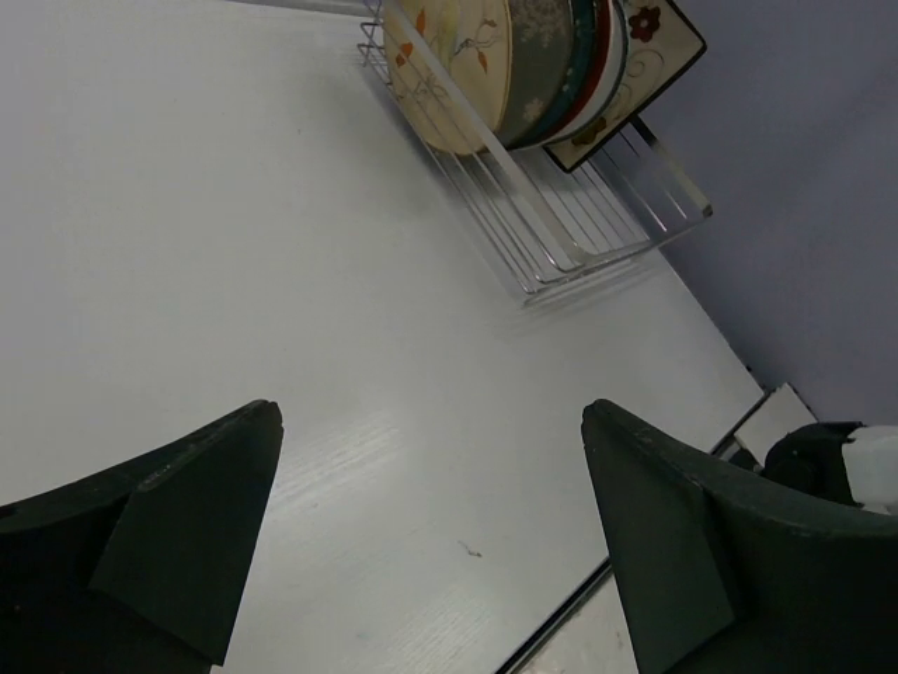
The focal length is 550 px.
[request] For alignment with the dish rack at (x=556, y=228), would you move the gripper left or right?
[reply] right
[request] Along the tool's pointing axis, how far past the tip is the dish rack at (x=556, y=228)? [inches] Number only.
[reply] 13.6
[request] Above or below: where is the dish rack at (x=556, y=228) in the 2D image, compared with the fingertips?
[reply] above
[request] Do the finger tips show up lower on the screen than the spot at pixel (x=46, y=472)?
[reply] no
